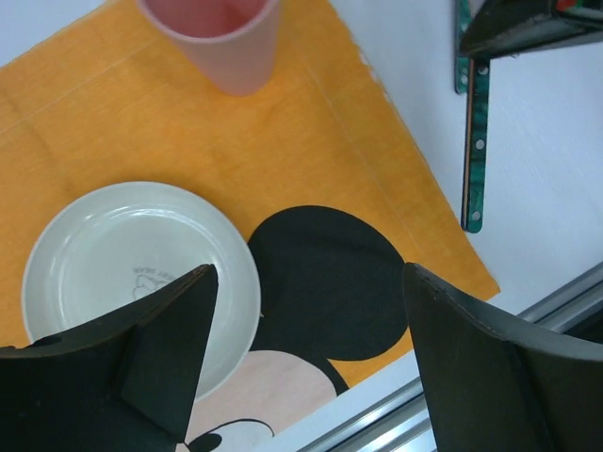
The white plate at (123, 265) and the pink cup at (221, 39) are 22 centimetres apart.
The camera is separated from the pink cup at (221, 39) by 21 centimetres.
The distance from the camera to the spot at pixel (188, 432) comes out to 34 centimetres.
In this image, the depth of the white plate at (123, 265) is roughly 33 centimetres.
